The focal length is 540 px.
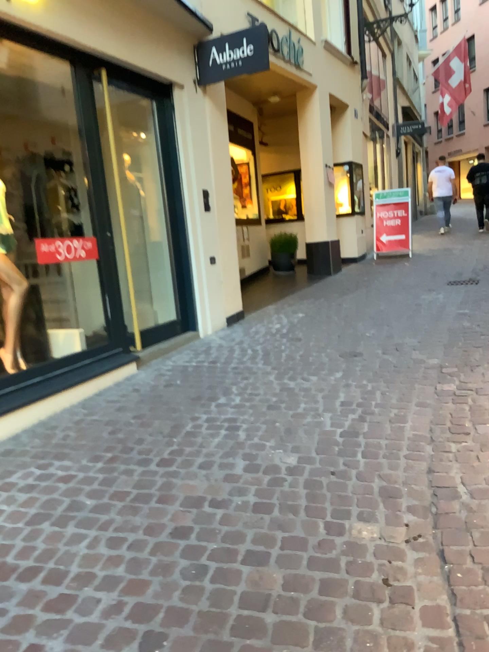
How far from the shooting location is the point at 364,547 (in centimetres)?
194

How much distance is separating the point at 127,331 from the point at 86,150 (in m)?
1.41

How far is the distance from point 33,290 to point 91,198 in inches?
32.4

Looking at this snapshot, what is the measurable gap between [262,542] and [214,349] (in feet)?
8.73

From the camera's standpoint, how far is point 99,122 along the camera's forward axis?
13.4 feet

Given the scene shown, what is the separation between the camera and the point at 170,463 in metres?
2.69

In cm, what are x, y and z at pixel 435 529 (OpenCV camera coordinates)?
(71, 78, 201)

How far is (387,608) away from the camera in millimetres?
1643

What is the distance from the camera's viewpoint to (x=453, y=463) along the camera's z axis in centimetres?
245

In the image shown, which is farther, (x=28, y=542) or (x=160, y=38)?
(x=160, y=38)

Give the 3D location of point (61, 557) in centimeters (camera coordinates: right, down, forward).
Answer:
(-67, 88, 200)

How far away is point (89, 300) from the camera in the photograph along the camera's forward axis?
4.28m

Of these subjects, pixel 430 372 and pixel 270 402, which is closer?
pixel 270 402

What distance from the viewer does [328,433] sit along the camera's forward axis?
2881 mm

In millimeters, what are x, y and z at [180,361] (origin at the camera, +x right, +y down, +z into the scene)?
(-500, 343, 4344)

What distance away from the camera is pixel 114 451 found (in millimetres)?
2885

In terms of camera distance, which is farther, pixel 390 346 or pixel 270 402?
pixel 390 346

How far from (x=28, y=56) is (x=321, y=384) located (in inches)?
113

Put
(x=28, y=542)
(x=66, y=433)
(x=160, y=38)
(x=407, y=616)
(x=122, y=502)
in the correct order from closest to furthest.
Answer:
(x=407, y=616)
(x=28, y=542)
(x=122, y=502)
(x=66, y=433)
(x=160, y=38)

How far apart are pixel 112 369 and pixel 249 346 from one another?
3.94 feet

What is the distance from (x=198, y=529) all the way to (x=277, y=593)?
48cm

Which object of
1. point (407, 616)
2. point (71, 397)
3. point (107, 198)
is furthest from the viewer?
point (107, 198)

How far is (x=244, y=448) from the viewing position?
2781 mm
